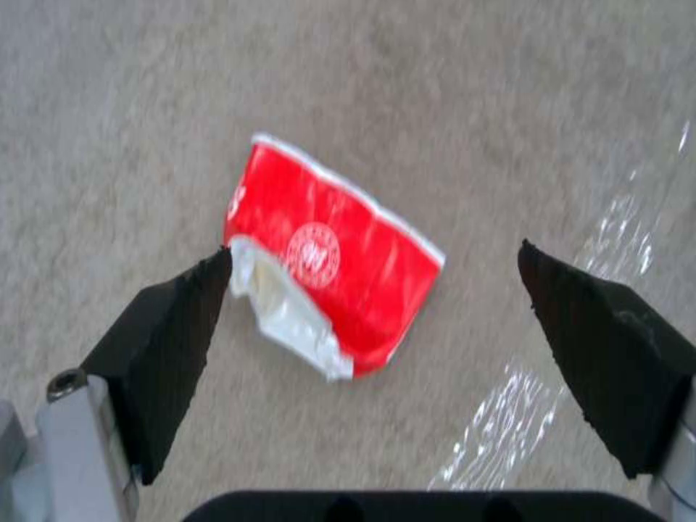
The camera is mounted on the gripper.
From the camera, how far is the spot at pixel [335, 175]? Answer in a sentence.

Relative to the camera, the spot at pixel [335, 175] sits at a depth of 0.266 meters.

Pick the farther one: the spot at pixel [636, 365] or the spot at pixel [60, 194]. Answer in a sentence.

Out of the spot at pixel [636, 365] and the spot at pixel [60, 194], the one further from the camera is the spot at pixel [60, 194].

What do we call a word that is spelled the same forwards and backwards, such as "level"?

It is called a palindrome.

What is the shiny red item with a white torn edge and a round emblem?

A torn wrapper

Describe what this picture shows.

A torn red and white wrapper lies on a greyish-beige surface between two black gripper fingers, with some clear shiny plastic to the right.

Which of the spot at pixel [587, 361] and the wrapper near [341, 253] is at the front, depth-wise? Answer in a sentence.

The spot at pixel [587, 361] and the wrapper near [341, 253] differ in depth, and the closer of them is the spot at pixel [587, 361].

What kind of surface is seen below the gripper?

A plain greyish-beige surface

